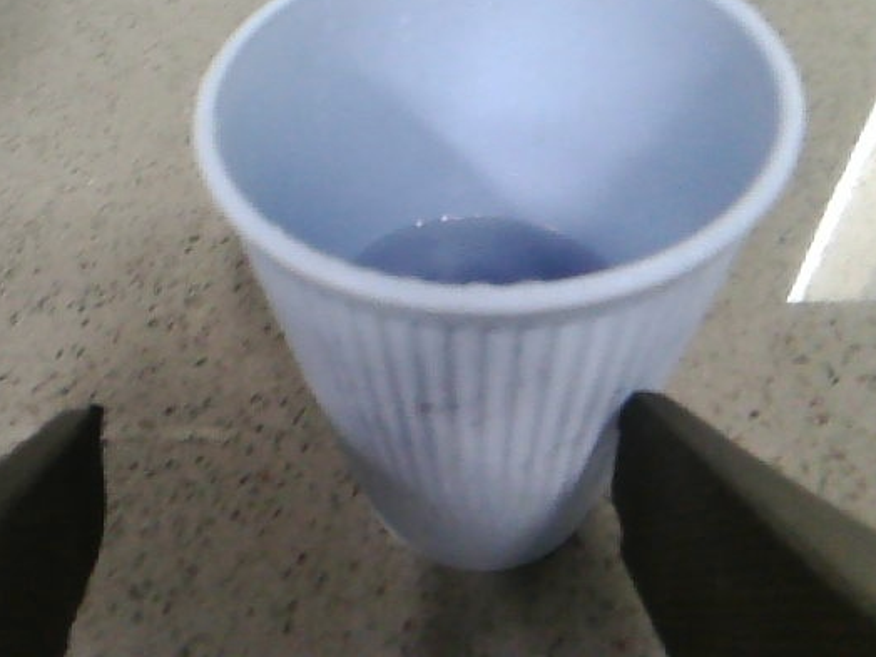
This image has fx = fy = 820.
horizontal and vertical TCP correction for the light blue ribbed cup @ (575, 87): 0.038 meters right and 0.045 meters up
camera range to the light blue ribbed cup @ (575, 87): 0.147 meters
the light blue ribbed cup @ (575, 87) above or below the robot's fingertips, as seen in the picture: above
